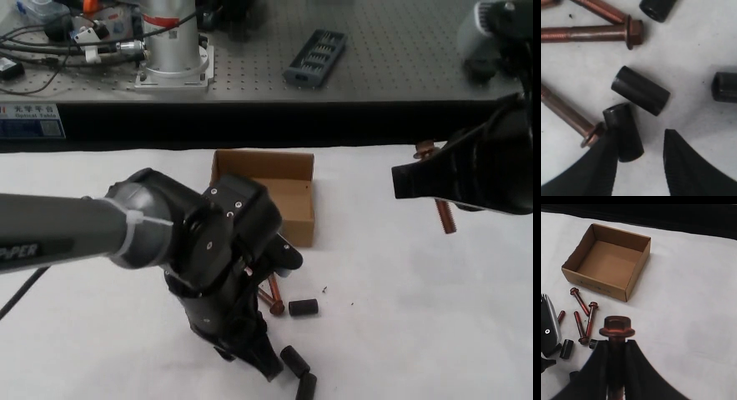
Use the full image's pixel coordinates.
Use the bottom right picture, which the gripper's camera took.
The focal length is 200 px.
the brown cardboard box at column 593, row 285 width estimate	6 in
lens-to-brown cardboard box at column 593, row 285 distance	16 in
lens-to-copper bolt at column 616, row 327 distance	4 in
